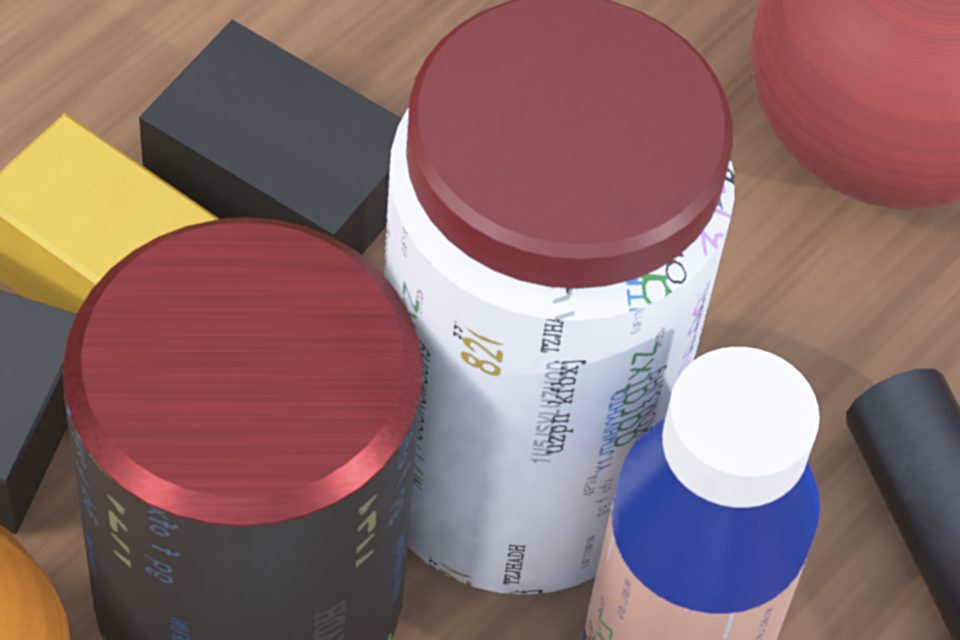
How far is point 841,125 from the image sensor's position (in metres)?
0.656

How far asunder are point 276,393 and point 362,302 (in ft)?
0.093

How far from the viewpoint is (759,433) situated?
1.721 feet

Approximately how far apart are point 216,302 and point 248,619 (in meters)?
0.069

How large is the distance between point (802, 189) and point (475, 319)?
0.645ft

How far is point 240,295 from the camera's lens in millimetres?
546

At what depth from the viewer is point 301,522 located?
526mm

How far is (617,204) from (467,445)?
0.084 meters

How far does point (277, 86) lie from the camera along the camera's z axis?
2.232 feet

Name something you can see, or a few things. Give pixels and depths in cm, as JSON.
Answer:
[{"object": "bottle", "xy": [712, 508], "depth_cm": 53.4}, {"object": "block", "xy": [272, 140], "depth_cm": 67.1}]

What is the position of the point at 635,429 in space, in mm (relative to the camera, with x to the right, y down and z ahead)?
(34, 24, 575)

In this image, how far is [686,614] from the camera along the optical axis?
0.559 m

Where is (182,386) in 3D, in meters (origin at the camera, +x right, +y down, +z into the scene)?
(-0.061, 0.014, 0.533)

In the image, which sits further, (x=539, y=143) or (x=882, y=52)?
(x=882, y=52)

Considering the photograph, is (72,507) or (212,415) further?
(72,507)

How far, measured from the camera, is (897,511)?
2.093 feet

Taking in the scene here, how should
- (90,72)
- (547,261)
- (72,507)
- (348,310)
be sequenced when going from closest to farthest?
(547,261), (348,310), (72,507), (90,72)

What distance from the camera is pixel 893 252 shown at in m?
0.696
